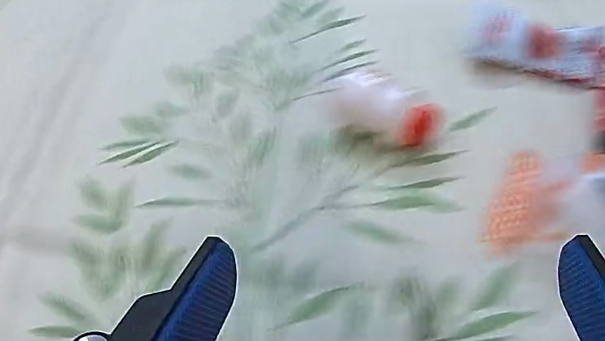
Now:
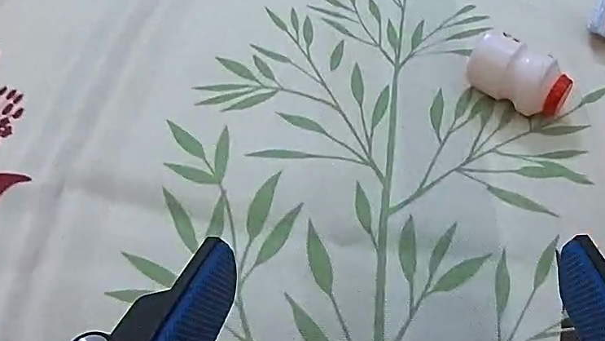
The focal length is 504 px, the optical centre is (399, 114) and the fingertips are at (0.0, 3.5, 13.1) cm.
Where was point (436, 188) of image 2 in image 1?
[303, 224]
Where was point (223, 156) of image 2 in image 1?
[124, 207]
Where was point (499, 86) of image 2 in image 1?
[364, 122]
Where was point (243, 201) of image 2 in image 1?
[139, 246]
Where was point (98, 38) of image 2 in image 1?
[31, 104]
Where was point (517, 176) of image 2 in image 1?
[380, 209]
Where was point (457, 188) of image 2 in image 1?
[322, 223]
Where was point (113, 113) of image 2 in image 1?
[40, 173]
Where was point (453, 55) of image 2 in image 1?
[331, 94]
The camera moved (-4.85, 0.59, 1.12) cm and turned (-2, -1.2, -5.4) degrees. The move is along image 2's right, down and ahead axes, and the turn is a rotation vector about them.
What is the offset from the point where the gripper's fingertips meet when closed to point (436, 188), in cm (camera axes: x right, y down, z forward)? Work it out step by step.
In image 1: (303, 224)
Lens distortion: small
With the camera's turn undone = (303, 224) rotated by (2, 1.2, 5.4) degrees = (306, 196)
Disparity in x = 306 − 436 = -130 px
Pixels from centre = 306 − 399 = -93 px
Depth = (focal length × move right − pixels from centre × move ahead) / disparity = (504 × (-4.85) − (-93) × 1.12) / (-130) = (-2444.4 − (-104.16)) / (-130) = -2340.24 / (-130) = 18.0 cm
Right of the camera = (x − centre x) × depth / focal length = (436 − 399) × 18.0 / 504 = 1.3 cm
Down from the camera = (y − centre y) × depth / focal length = (188 − 114) × 18.0 / 504 = 2.6 cm
From the fingertips = (right, down, depth) − fingertips = (1.3, 2.6, 18.0) − (0.0, 3.5, 13.1) = (1.3, -0.9, 4.9) cm
Between the fingers? no
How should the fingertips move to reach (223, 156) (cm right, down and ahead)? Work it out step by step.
In image 1: (124, 207)
Lens distortion: too large to triangulate
Depth by eye ≈ 17.6 cm
Right of the camera ≈ -6.4 cm
Down from the camera ≈ 1.5 cm
From the fingertips = (right, down, depth) − fingertips = (-6.4, 1.5, 17.6) − (0.0, 3.5, 13.1) = (-6.4, -2.0, 4.5) cm
Between the fingers? no
